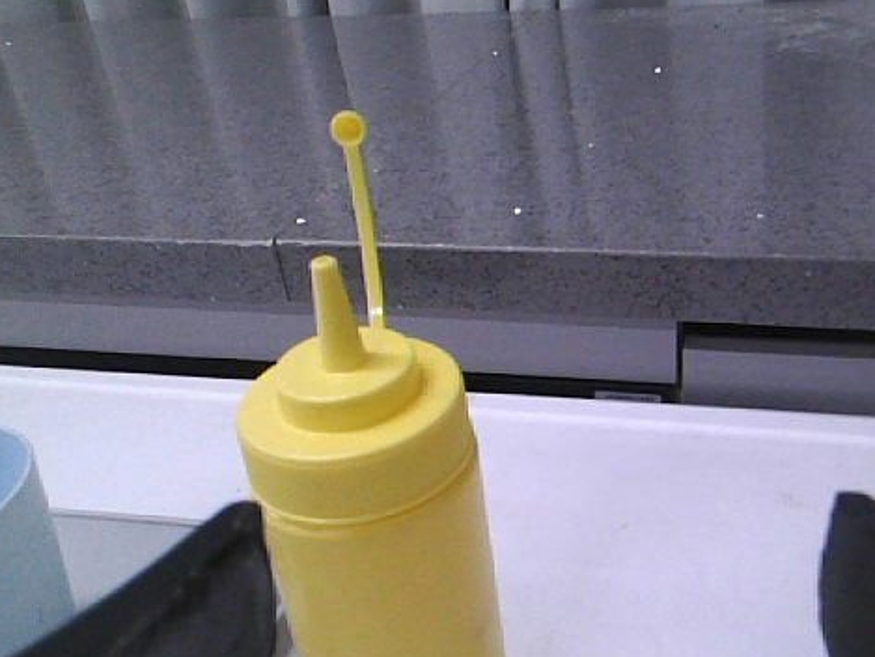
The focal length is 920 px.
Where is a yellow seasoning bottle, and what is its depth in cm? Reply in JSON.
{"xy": [357, 439], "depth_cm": 22.8}
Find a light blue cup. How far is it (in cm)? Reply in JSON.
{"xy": [10, 568], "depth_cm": 29.5}
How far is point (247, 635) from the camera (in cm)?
10.2
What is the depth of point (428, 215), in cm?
52.5
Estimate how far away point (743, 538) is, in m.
0.415
